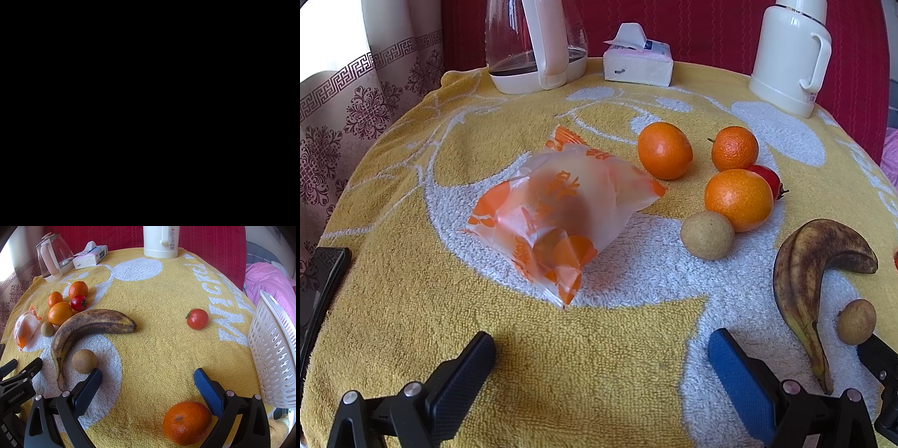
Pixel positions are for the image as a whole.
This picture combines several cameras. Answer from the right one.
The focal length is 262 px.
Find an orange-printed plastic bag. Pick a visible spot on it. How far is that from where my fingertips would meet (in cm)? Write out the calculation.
Where the fingertips would meet: pixel (599, 326), depth ≈ 13.1 cm
Orange-printed plastic bag: pixel (560, 204), depth ≈ 10.1 cm
Forward = object depth − fingertip depth = 10.1 − 13.1 = -3.0 cm
Right of the fingertips ≈ -1.5 cm
Down from the fingertips ≈ -5.6 cm
Straight-line distance = √(forward² + right² + down²) = √((-3.0)² + (-1.5)² + (-5.6)²) = 6.5 cm
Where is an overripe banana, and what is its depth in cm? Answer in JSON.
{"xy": [803, 276], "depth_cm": 10.0}
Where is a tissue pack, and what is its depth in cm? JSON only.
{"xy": [637, 59], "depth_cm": 26.4}
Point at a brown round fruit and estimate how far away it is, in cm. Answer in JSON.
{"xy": [707, 234], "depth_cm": 11.8}
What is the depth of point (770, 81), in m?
0.272
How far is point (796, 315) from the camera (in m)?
0.096
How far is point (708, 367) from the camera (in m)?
0.100
